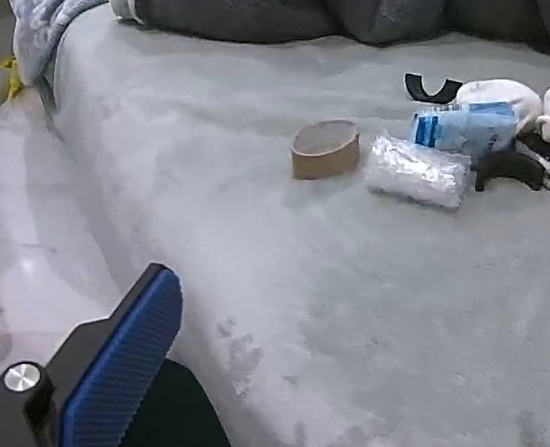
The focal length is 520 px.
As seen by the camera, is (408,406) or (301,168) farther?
(301,168)

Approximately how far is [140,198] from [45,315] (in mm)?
548

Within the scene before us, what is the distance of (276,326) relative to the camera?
28.3cm

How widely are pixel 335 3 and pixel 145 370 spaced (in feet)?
1.66

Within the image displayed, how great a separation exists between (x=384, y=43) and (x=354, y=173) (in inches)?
9.90

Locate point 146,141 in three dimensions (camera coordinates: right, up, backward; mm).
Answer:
(-113, 68, -436)

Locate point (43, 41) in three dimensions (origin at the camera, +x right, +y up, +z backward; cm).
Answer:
(-40.3, 27.9, -76.6)

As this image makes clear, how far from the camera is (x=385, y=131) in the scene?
391 millimetres

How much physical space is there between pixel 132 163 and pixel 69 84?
327mm

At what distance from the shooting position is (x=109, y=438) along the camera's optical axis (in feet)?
0.28

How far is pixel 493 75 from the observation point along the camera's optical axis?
0.46m

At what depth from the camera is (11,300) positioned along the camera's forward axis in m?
0.86

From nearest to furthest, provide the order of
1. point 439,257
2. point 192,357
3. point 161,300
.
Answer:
point 161,300 → point 439,257 → point 192,357

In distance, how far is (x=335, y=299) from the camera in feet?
0.92

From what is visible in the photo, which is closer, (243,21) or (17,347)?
(243,21)

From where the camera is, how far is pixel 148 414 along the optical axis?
49.1cm

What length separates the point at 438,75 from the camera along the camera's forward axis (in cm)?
46.5

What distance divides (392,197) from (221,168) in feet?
0.43

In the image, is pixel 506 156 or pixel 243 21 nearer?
pixel 506 156

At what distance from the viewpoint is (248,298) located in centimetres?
30.2

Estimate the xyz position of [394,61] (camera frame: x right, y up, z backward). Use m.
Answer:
(0.120, 0.164, -0.494)

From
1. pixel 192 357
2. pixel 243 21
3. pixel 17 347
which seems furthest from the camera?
pixel 17 347

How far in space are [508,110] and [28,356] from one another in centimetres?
79.3
